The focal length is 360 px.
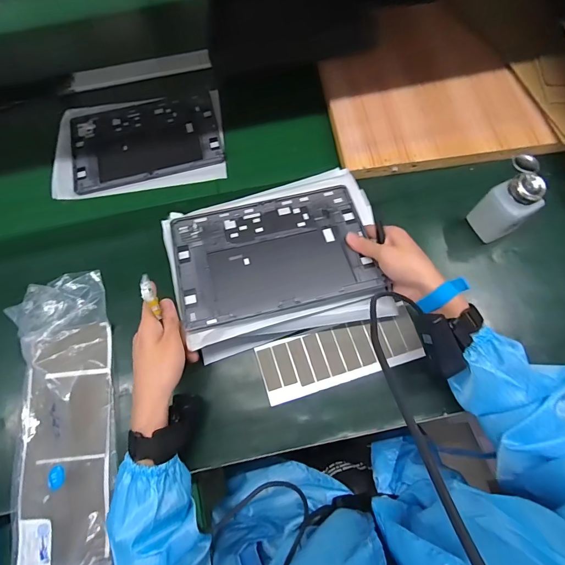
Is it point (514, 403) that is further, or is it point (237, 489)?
point (237, 489)

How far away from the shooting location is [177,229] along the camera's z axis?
488 mm

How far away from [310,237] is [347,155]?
16.9 centimetres

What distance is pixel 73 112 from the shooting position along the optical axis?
0.657m

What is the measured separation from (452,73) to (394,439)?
61.5 cm

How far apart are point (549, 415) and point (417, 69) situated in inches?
22.19

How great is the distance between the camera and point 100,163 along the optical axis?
2.020 ft

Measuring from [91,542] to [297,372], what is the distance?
0.314m

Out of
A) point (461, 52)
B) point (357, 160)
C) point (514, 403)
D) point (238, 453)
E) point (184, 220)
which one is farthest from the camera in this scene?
point (461, 52)

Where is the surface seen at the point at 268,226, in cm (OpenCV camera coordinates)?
(-1.9, -7.7, 49.5)

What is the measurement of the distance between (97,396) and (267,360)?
0.226 meters

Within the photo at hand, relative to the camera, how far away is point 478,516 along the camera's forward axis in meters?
0.295

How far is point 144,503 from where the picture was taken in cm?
36.4

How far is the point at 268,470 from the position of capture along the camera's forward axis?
58.9 cm

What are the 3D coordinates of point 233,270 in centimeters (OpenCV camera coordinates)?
(-6.3, -1.5, 46.5)

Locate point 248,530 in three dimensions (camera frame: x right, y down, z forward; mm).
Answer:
(-50, 369, 535)

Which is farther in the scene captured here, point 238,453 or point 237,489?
point 237,489

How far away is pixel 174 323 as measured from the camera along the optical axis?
1.398 ft

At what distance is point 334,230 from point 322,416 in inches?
9.79

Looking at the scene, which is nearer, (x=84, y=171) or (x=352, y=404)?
(x=352, y=404)

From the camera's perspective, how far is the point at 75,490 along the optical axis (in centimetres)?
43.0

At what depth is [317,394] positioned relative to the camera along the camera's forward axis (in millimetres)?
471

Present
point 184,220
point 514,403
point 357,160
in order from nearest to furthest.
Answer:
point 514,403, point 184,220, point 357,160
